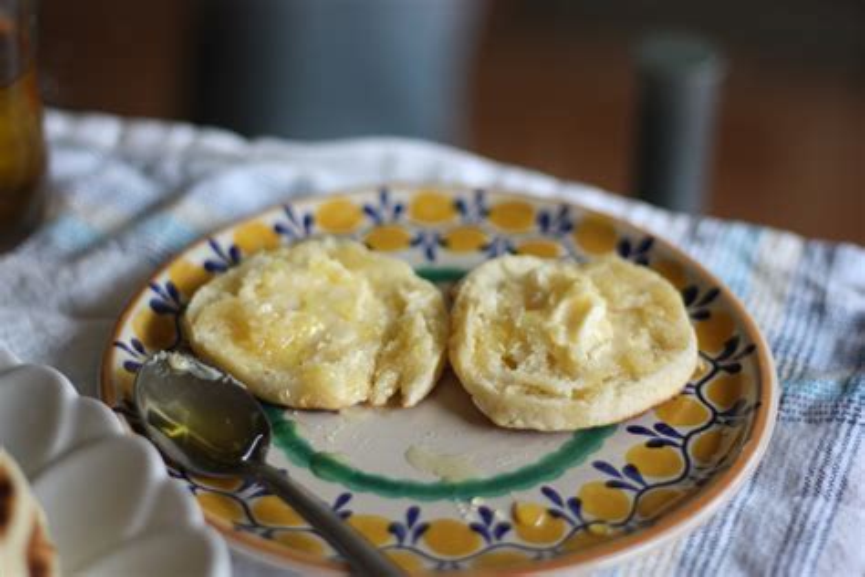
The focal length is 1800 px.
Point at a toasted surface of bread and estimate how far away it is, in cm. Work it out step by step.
Location: (323, 325)
Endpoints: (185, 314), (446, 336)
Span in the image = √((446 - 185)² + (336 - 314)²) = 262 px
Actual span ≈ 8.8 cm
Distance = focal length × actual span / span in the image = 1800 × 8.8 / 262 = 60.5 cm
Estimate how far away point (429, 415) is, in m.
0.589
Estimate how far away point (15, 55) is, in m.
0.659
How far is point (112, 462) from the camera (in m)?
0.518
